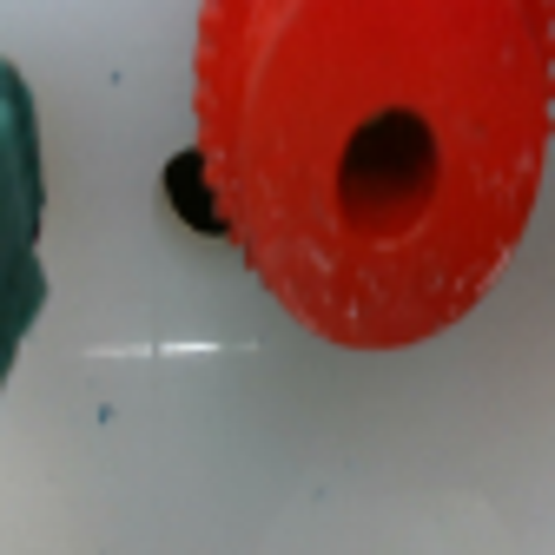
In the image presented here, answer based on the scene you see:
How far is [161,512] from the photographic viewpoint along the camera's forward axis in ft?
1.366

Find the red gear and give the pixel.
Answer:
(333,181)

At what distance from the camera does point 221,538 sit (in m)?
0.425
